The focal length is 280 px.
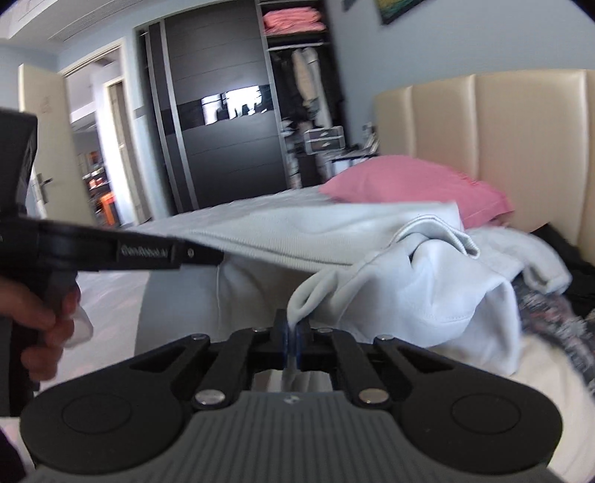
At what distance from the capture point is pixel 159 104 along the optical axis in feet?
6.80

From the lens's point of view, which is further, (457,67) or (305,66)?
(305,66)

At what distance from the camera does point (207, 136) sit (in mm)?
2259

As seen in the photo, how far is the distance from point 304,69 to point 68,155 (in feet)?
7.91

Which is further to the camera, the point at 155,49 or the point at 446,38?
the point at 155,49

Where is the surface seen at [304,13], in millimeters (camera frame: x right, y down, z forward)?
(96, -2277, 1943)

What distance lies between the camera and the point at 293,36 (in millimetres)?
2058

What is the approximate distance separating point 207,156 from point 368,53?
63.43 inches

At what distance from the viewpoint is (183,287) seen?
0.15 meters

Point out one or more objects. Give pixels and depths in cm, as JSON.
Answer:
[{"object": "dark wardrobe", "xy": [219, 123], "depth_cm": 222.7}]

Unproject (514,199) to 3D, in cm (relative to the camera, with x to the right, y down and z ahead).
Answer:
(68.8, -16.2, 66.0)

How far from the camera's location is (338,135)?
8.024 feet

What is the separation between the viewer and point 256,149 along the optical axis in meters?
2.37

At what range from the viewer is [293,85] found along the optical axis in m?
2.21

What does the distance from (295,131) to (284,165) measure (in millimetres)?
381

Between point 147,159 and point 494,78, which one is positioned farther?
point 147,159

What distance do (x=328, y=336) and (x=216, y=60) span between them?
264.2 cm

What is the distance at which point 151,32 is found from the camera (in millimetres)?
1724
